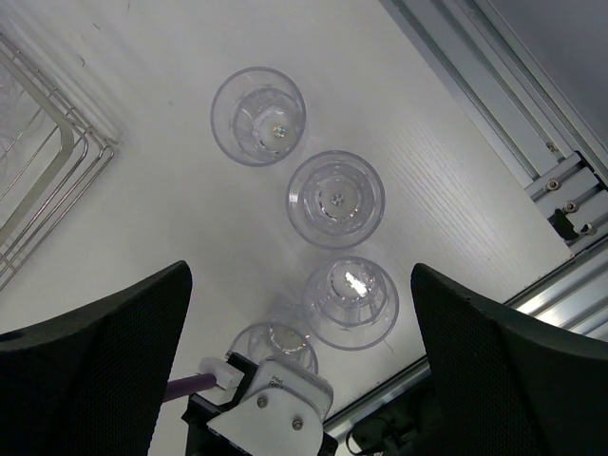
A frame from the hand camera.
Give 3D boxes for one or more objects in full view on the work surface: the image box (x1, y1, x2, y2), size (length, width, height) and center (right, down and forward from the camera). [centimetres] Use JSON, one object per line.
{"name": "clear plastic cup", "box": [211, 66, 306, 166], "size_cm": [8.5, 6.9, 7.6], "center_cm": [-4.0, -10.6, 36.4]}

